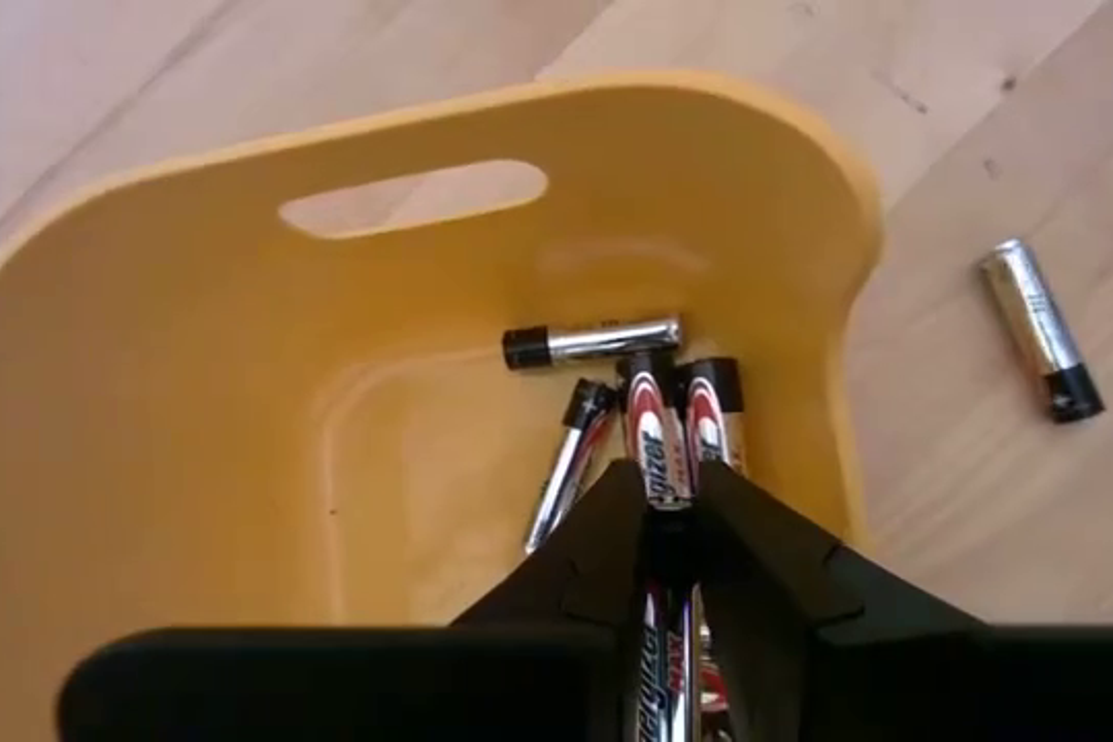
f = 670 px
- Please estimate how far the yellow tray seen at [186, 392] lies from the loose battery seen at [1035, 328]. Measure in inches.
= 7.4
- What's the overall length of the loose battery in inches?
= 1.7
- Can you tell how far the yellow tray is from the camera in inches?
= 5.5
